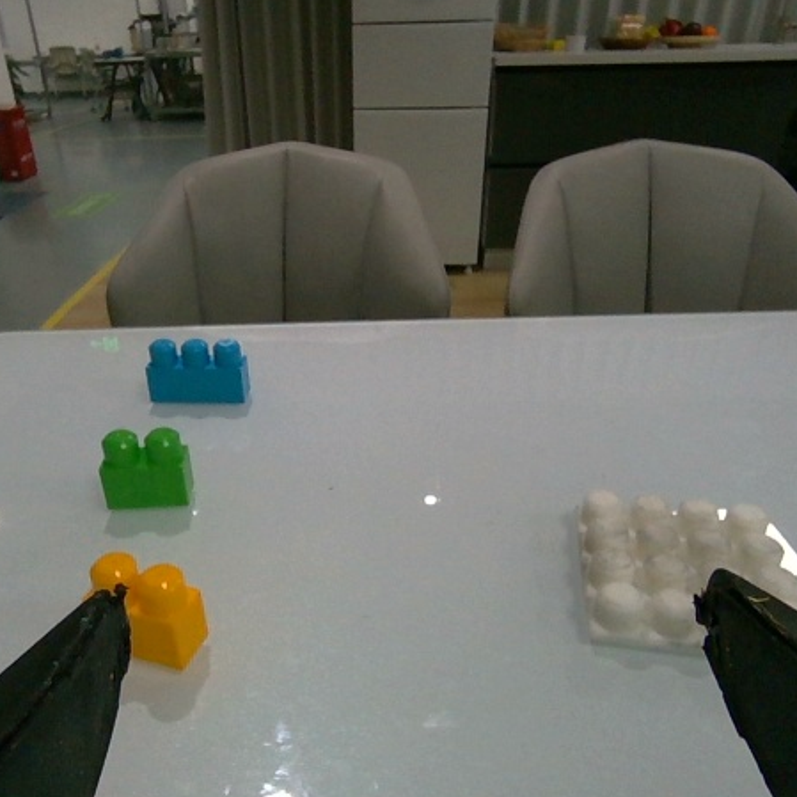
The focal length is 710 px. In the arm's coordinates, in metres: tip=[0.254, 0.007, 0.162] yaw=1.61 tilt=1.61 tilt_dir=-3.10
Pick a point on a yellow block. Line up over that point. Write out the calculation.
Yellow block: pixel (153, 607)
Going straight down, the gripper lands: below the picture
Gap right in the picture ≈ -0.103 m
Gap up in the picture ≈ 0.226 m
Picture right, in the arm's axes = (cos(yaw), sin(yaw)) = (cos(1.61), sin(1.61)) = (-0.039, 0.999)
Picture up, in the arm's axes = (-sin(yaw), cos(yaw)) = (-0.999, -0.039)
Move = gap right × picture right + gap up × picture up = -0.103 × (-0.039, 0.999) + 0.226 × (-0.999, -0.039) = (-0.222, -0.112) m
Goal = tip + move = (0.254, 0.007) + (-0.222, -0.112) = (0.032, -0.105) m
Length of the move = √((-0.222)² + (-0.112)²) = 0.249 m
Already lined up (within 0.02 m)? 0.249 ≥ 0.02, so no
